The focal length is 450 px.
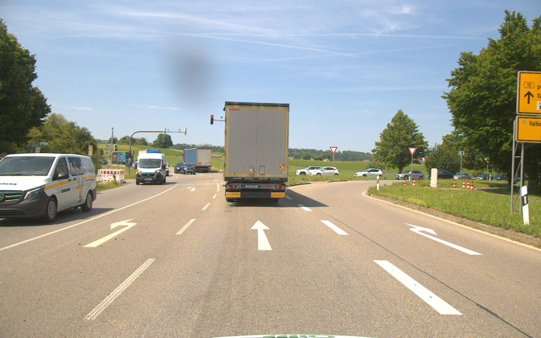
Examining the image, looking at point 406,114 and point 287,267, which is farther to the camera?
point 406,114

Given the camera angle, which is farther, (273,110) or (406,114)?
(406,114)

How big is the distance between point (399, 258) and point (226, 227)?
511 cm

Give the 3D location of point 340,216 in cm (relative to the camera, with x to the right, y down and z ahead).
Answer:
(216, 158, 1502)

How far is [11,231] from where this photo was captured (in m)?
10.5

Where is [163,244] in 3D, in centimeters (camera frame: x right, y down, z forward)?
(-218, 146, 889)

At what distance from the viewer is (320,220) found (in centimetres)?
1360

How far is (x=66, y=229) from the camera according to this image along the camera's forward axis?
10.9m

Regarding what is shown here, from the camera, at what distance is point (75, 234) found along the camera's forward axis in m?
10.1

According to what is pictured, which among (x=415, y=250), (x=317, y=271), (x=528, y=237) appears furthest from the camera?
(x=528, y=237)

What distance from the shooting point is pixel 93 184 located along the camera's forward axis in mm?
15781

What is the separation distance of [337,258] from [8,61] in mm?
18993

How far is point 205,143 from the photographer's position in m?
76.4

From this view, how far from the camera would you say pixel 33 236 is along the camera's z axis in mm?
9810

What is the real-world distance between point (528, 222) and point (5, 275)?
11.0 metres

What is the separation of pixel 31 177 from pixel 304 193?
17.3 m

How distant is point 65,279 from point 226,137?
38.5ft

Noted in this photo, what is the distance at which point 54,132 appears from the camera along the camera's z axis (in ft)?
181

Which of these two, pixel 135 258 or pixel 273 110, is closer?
pixel 135 258

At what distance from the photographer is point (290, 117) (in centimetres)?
1778

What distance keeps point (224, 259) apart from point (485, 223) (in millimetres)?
8202

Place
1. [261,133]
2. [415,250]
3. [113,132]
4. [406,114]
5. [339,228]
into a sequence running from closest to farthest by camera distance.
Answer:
[415,250] → [339,228] → [261,133] → [113,132] → [406,114]

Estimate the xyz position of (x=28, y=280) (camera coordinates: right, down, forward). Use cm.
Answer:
(-324, 142, 597)
